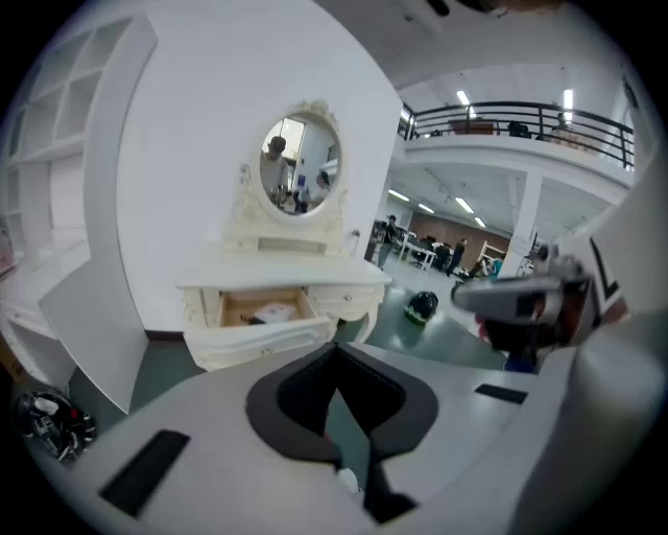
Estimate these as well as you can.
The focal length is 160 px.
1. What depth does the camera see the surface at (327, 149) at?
0.784 metres
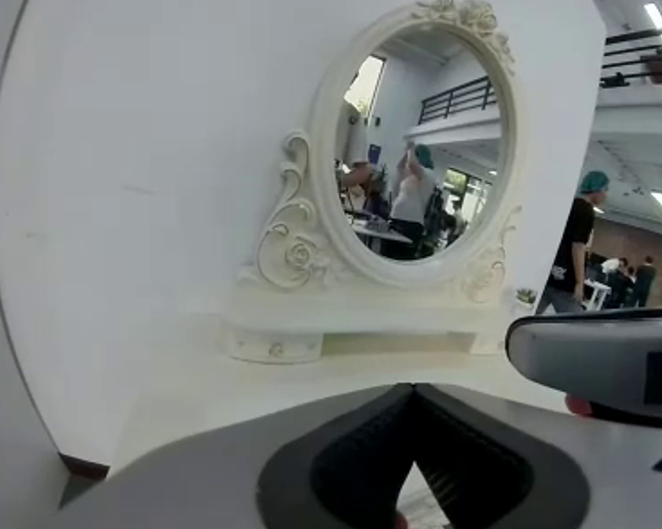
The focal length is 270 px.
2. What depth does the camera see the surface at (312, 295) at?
0.595 metres
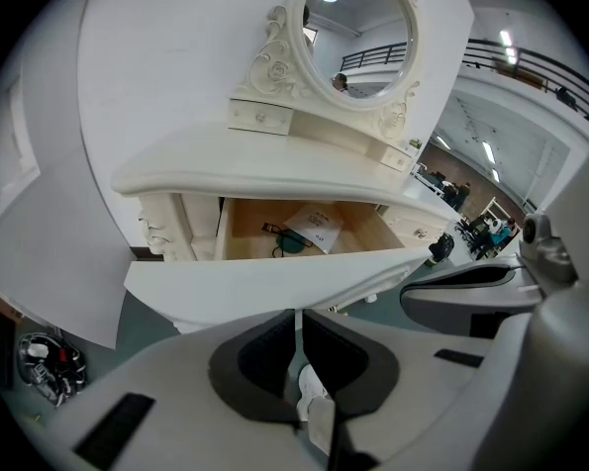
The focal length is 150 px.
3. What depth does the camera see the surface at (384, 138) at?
0.523 metres
